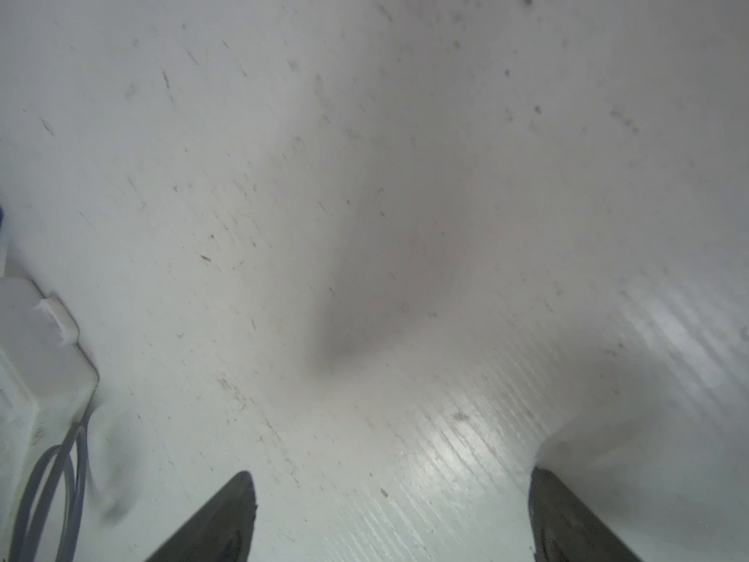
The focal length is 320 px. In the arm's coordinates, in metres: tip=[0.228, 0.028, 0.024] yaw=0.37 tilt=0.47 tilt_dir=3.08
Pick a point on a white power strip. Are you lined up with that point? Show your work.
White power strip: pixel (11, 330)
Spot straight below the gripper: (412, 440)
Error right in the image ≈ -0.223 m
Error up in the image ≈ 0.010 m
Image right, in the arm's axes = (cos(yaw), sin(yaw)) = (cos(0.37), sin(0.37)) = (0.932, 0.362)
Image up, in the arm's axes = (-sin(yaw), cos(yaw)) = (-0.362, 0.932)
Move = error right · image right + error up · image up = -0.223 · (0.932, 0.362) + 0.010 · (-0.362, 0.932) = (-0.211, -0.071) m
Target = tip + move = (0.228, 0.028) + (-0.211, -0.071) = (0.017, -0.043) m
Distance to move = √((-0.211)² + (-0.071)²) = 0.223 m
Lined up (within 0.02 m)? 0.223 ≥ 0.02, so no
